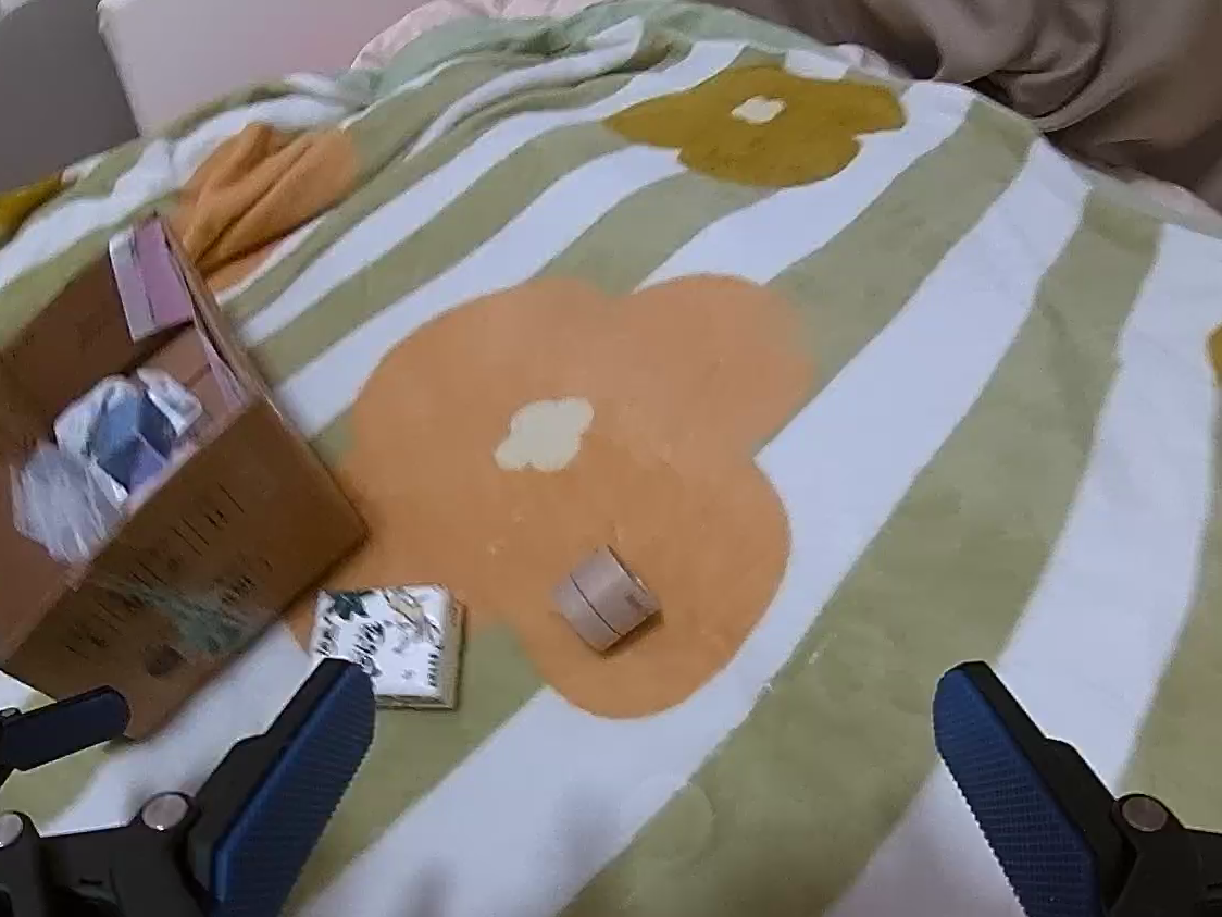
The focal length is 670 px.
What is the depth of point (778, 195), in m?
0.45
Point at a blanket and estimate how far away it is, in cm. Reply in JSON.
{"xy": [1030, 387], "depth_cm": 31.5}
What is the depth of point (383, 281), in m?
0.45
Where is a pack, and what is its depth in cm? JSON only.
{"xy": [402, 629], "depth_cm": 25.0}
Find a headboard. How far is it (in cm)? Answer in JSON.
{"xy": [212, 17], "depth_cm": 64.3}
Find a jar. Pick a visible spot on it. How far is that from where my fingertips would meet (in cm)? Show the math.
Where the fingertips would meet: pixel (653, 664), depth ≈ 12.9 cm
Jar: pixel (606, 595), depth ≈ 24.7 cm
Forward = object depth - fingertip depth = 24.7 - 12.9 = 11.8 cm
Right of the fingertips ≈ -1.7 cm
Down from the fingertips ≈ 0.7 cm
Straight-line distance = sqrt(forward^2 + right^2 + down^2) = sqrt(11.8^2 + (-1.7)^2 + 0.7^2) = 11.9 cm
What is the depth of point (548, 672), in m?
0.26
